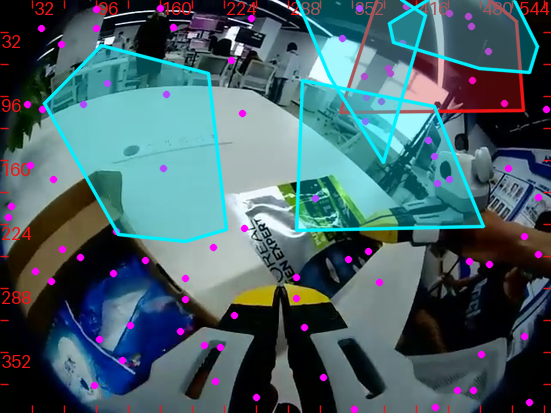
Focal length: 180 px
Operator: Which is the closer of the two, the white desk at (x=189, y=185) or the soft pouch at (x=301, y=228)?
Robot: The soft pouch.
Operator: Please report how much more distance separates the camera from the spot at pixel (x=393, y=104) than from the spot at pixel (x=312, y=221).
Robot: Around 130.9 in.
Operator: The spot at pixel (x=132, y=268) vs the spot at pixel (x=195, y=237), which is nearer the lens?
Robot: The spot at pixel (x=132, y=268).
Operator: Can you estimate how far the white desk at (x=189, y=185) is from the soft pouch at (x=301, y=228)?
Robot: Around 8.8 in.
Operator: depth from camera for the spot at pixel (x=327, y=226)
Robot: Around 7.1 in.
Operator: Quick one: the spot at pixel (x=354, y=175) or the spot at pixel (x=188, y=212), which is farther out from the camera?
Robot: The spot at pixel (x=354, y=175).
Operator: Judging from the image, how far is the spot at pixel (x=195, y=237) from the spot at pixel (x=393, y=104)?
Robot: Around 201.6 in.
